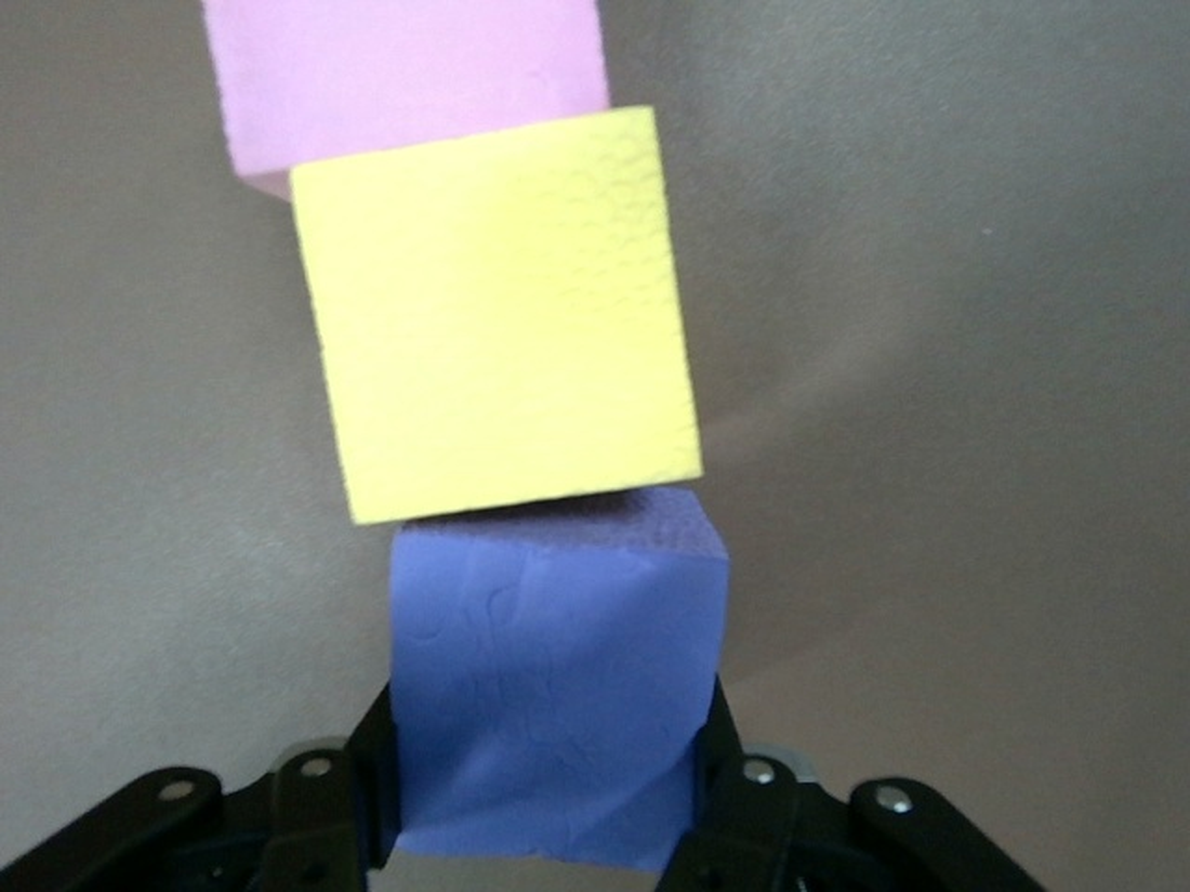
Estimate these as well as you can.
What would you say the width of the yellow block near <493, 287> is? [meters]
0.058 m
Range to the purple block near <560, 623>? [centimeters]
12.2 cm
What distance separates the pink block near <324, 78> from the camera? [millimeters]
116 mm
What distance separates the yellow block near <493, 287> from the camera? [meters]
0.115 m
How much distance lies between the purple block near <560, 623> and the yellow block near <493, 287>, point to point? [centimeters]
5.7 cm
